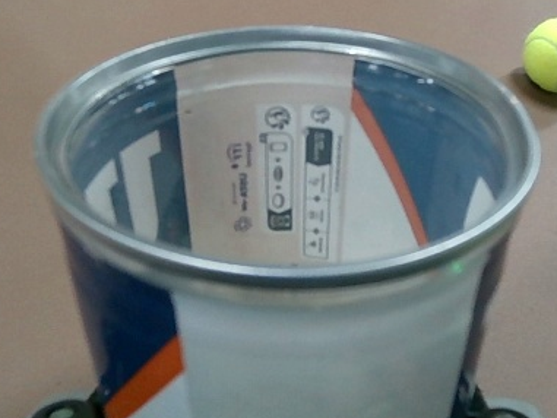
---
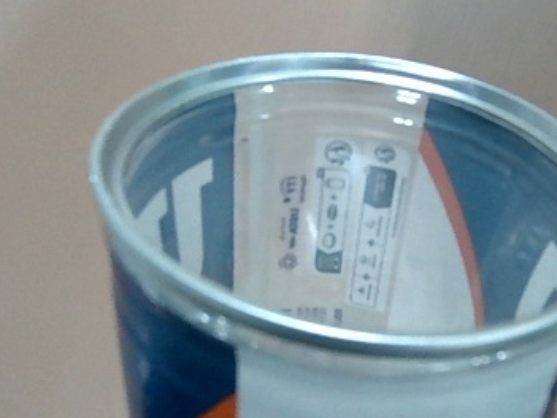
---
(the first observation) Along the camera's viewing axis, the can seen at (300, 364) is 8.8 cm out.
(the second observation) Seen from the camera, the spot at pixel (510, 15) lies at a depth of 30.8 cm.
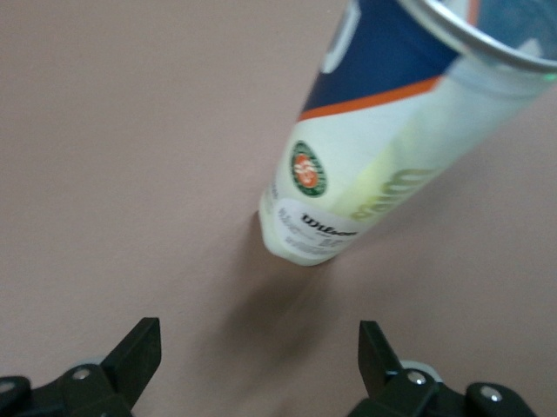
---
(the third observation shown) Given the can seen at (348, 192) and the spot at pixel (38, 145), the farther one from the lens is the spot at pixel (38, 145).
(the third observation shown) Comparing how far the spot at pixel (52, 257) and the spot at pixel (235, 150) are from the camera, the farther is the spot at pixel (235, 150).
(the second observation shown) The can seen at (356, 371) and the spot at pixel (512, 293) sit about 8.6 cm from each other.
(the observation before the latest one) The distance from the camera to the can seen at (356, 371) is 8.6 cm.
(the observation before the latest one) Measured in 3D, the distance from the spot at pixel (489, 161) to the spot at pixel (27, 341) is 29.4 cm.
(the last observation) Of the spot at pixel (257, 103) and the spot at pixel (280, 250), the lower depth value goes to the spot at pixel (280, 250).
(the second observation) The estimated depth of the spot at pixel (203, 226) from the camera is 15.7 cm.
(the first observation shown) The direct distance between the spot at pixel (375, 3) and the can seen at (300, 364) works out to 54.6 cm.
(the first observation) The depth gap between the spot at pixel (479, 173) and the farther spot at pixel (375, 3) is 44.2 cm.
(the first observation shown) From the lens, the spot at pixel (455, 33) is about 55.4 cm away.
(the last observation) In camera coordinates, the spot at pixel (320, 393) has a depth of 23.1 cm.
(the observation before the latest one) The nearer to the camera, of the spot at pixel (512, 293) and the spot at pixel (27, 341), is the spot at pixel (512, 293).
